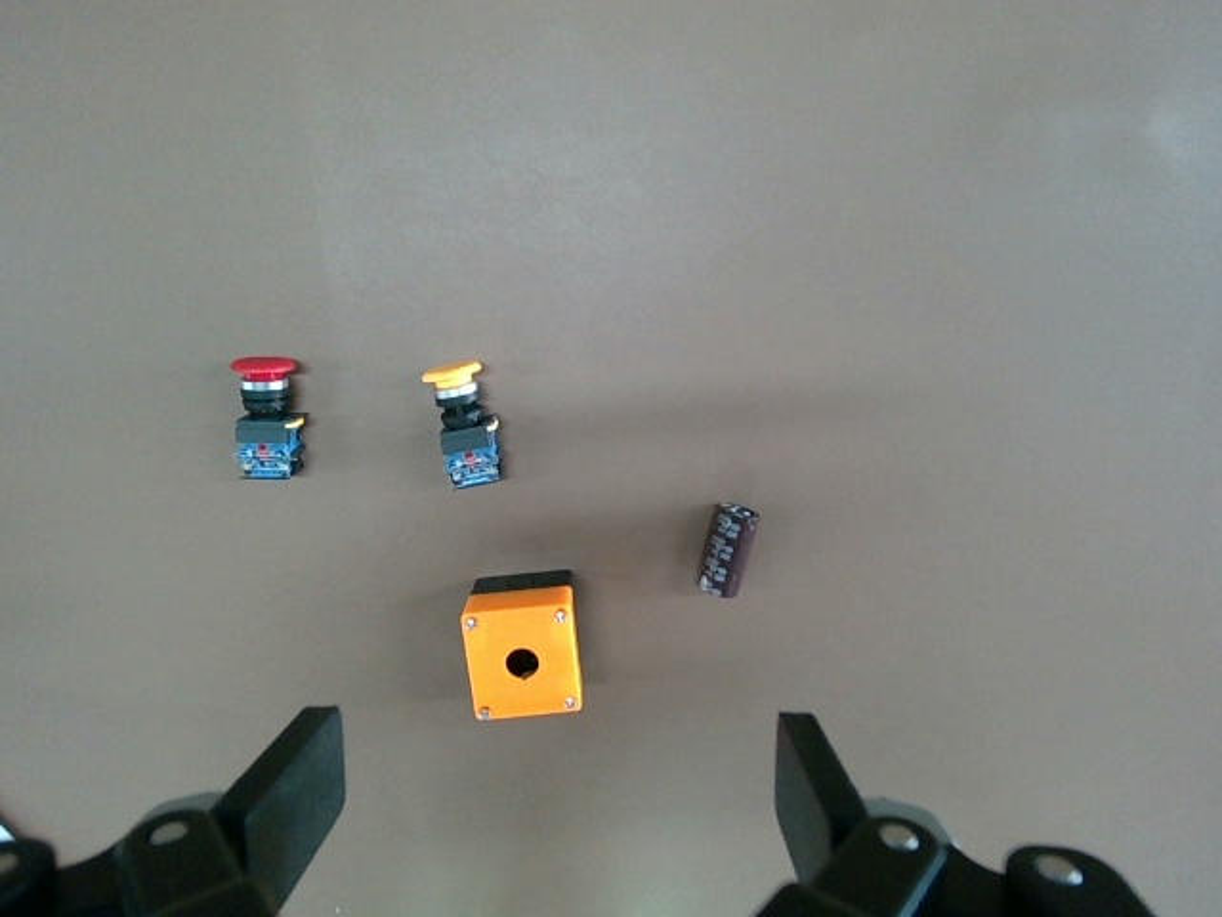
Query: From this vantage point, how far off is the red-capped button?
Result: 47.0 cm
Query: Hey, how wide's the orange box?
Result: 7.3 cm
